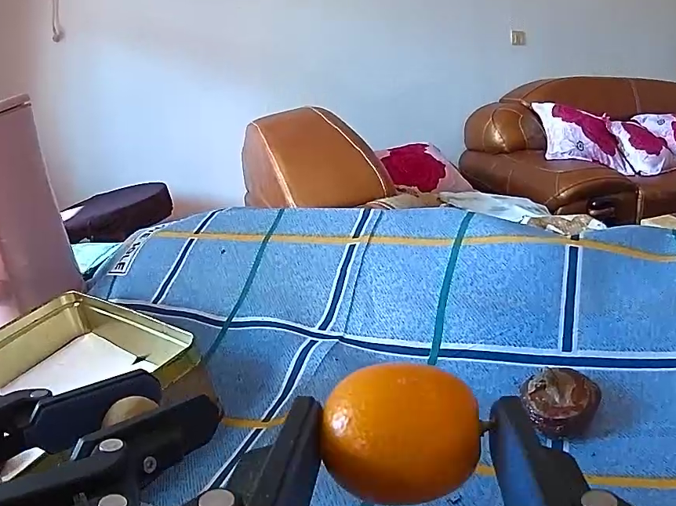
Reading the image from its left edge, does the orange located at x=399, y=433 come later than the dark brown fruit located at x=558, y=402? no
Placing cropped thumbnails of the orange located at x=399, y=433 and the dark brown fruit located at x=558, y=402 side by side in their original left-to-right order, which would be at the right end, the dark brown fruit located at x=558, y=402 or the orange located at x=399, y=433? the dark brown fruit
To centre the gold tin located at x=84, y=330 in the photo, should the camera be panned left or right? left
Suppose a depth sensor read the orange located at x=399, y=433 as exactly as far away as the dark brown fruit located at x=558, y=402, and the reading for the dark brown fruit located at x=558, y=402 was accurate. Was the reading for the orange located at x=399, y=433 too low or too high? too high
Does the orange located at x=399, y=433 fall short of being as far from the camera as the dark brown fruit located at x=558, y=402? yes
